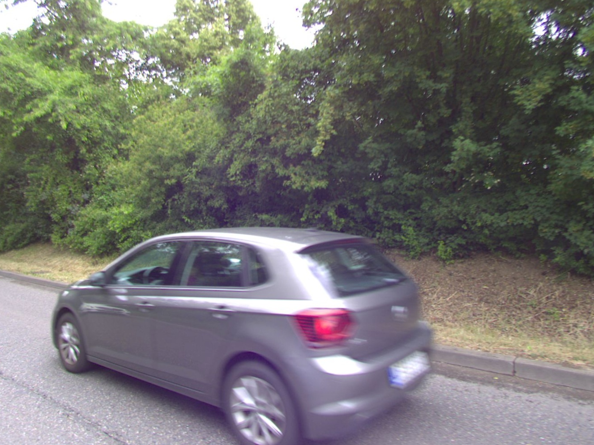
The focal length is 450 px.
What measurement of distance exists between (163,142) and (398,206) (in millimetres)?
5633

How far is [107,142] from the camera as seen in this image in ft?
48.2

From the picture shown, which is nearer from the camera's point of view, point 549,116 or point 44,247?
point 549,116

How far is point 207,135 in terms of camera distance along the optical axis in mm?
10217

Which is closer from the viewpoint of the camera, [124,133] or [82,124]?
[82,124]

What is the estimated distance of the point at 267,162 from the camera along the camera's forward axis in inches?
329

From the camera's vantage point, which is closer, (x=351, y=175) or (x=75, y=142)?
(x=351, y=175)

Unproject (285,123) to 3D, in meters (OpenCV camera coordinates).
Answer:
(-0.21, -1.73, 8.00)

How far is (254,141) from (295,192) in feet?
4.65

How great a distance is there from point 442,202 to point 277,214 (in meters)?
3.98

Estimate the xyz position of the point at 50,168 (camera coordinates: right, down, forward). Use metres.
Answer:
(-8.26, -1.75, 14.16)

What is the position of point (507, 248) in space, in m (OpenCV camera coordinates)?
(3.22, 0.39, 7.33)

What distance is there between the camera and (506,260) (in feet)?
23.7

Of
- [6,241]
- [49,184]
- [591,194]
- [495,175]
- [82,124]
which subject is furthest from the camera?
[6,241]

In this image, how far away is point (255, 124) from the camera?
325 inches

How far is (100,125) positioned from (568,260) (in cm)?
1351

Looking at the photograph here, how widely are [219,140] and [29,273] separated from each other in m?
6.99

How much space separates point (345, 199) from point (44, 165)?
10.4 meters

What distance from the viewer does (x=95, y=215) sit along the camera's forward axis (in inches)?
486

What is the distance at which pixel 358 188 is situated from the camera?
890 cm

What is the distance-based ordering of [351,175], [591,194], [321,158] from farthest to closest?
[351,175] > [321,158] > [591,194]

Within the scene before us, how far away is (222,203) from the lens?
9.93 m

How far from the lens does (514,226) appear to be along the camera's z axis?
6.98m
